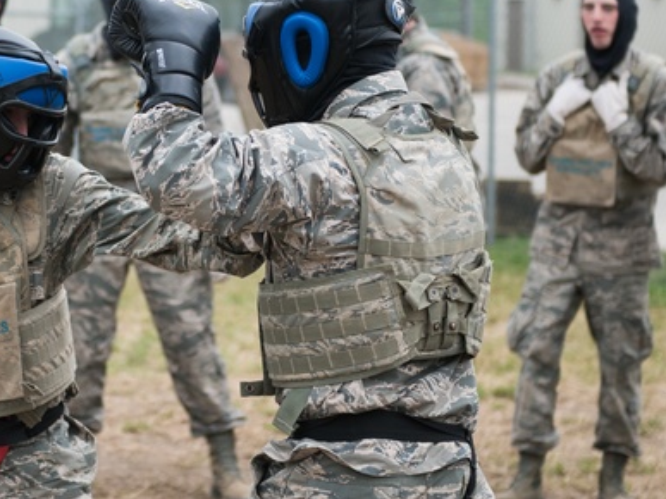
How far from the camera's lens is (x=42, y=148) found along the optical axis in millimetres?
3966

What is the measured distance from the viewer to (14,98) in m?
3.81

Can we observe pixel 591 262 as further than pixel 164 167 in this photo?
Yes

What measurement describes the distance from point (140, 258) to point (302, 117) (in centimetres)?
57

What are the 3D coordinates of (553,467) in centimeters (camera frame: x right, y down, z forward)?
(118, 118, 887)

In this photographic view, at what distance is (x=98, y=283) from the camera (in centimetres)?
772

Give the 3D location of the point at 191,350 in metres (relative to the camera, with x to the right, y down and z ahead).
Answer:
(-0.69, 0.49, 7.76)

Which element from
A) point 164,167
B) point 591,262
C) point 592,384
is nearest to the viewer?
point 164,167

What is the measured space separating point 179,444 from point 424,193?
574cm

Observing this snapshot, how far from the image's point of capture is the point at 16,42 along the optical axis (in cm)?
387

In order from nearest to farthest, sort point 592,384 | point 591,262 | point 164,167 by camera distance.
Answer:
point 164,167 → point 591,262 → point 592,384

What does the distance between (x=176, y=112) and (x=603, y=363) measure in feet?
15.7

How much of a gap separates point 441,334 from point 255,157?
0.62 metres

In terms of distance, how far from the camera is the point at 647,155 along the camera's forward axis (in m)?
7.51

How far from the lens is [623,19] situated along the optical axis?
24.9 ft

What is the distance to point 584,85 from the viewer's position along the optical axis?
25.5 ft

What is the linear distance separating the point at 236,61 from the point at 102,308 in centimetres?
1135

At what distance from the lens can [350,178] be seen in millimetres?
3632

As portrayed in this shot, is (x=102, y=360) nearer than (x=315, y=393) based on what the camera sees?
No

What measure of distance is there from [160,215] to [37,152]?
0.36m

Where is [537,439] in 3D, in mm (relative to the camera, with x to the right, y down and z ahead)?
(959, 898, 7735)

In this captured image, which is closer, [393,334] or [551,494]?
[393,334]

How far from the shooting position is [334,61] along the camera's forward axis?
12.3ft
